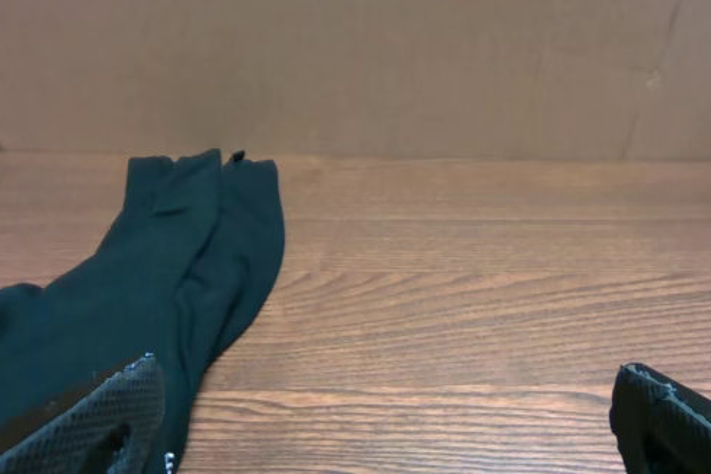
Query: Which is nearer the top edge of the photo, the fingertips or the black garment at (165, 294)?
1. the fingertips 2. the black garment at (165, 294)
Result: 2.
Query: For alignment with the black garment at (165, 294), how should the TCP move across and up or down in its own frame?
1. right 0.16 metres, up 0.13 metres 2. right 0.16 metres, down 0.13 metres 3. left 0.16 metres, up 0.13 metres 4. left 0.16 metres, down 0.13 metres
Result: 4.
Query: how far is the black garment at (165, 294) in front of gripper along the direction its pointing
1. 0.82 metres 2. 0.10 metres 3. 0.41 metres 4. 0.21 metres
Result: 4.
